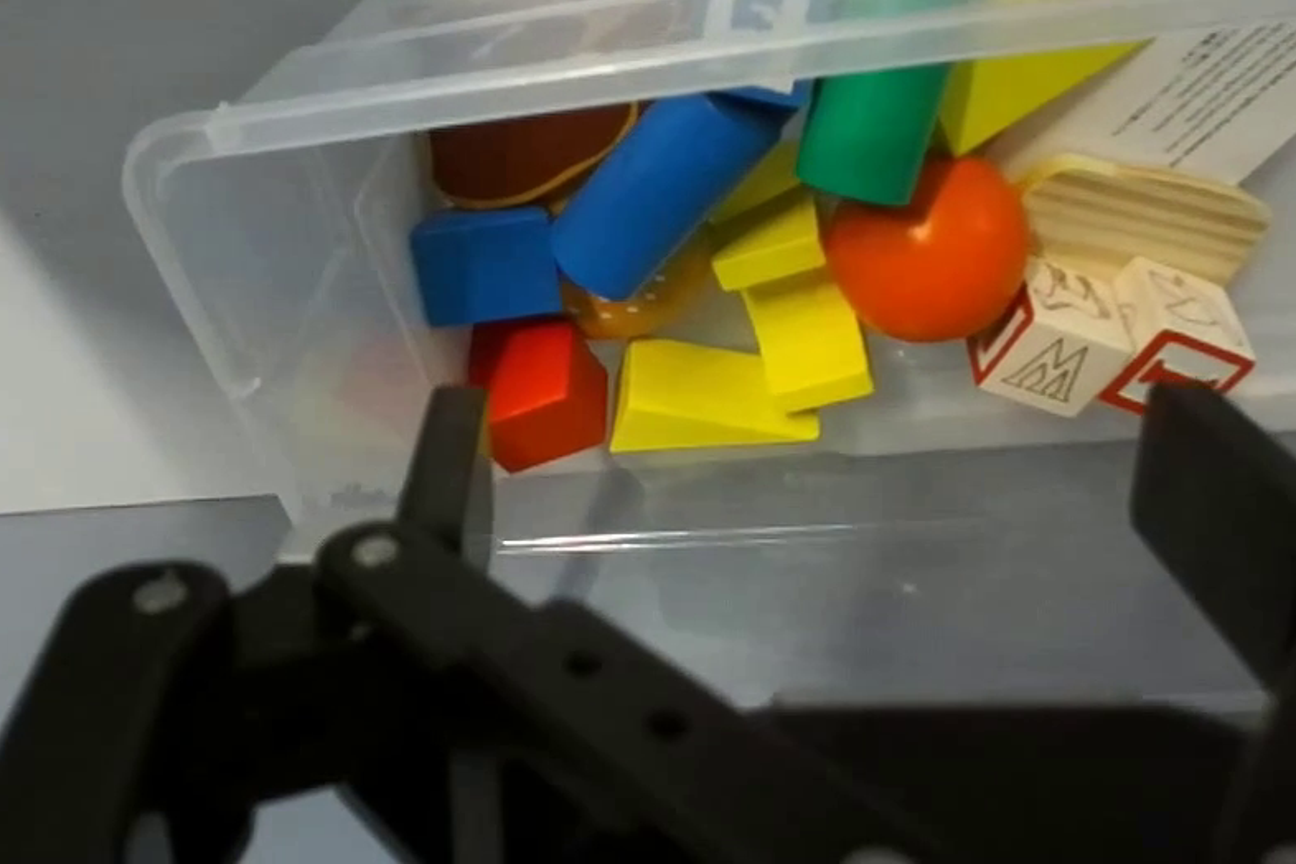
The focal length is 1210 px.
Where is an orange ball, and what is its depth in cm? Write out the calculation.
Location: (925, 246)
Opposite edges: (851, 302), (1023, 203)
Span in the image = sqrt((1023 - 851)**2 + (302 - 203)**2) = 198 px
True span ~ 4.9 cm
Depth = focal length * true span / span in the image = 1210 * 4.9 / 198 = 29.9 cm
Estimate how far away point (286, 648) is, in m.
0.11
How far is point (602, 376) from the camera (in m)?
0.37
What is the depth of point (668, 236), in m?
0.30
